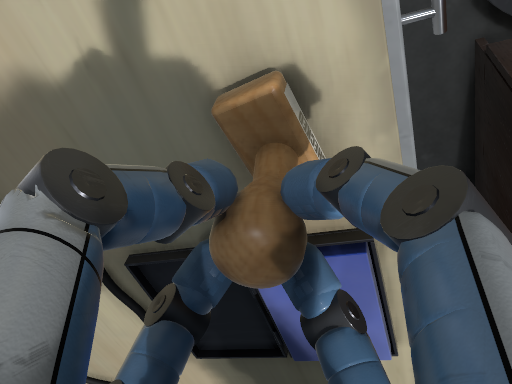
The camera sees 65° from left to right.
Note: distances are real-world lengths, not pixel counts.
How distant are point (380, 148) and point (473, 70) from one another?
0.873 meters

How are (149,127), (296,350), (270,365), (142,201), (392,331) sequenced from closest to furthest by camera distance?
(142,201)
(149,127)
(392,331)
(296,350)
(270,365)

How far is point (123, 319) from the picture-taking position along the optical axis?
11.94 inches

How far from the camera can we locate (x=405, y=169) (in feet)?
0.284

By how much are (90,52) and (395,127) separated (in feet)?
0.425

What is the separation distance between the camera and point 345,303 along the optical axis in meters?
0.133

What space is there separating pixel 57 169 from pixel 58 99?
5.19 inches

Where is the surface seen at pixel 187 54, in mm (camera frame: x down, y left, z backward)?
(-55, 27, -160)

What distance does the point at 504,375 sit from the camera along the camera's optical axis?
0.046 m

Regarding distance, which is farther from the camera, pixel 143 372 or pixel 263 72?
pixel 263 72

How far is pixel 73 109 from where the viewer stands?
0.611 feet

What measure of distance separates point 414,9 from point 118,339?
83.4 centimetres

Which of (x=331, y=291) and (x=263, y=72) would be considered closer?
(x=331, y=291)

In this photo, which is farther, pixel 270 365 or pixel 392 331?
pixel 270 365

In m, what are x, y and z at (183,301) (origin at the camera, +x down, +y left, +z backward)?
(0.036, 0.024, -0.132)

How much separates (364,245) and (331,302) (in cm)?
7.4

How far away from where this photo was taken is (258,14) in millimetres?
146

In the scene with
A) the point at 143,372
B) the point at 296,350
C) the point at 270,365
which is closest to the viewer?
the point at 143,372

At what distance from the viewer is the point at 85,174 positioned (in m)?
0.075

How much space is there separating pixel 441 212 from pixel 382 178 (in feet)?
0.069

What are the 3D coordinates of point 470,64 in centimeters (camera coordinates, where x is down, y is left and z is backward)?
(-28.0, -47.1, -88.5)

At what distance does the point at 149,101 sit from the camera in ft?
0.581

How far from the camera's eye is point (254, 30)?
15.0 cm
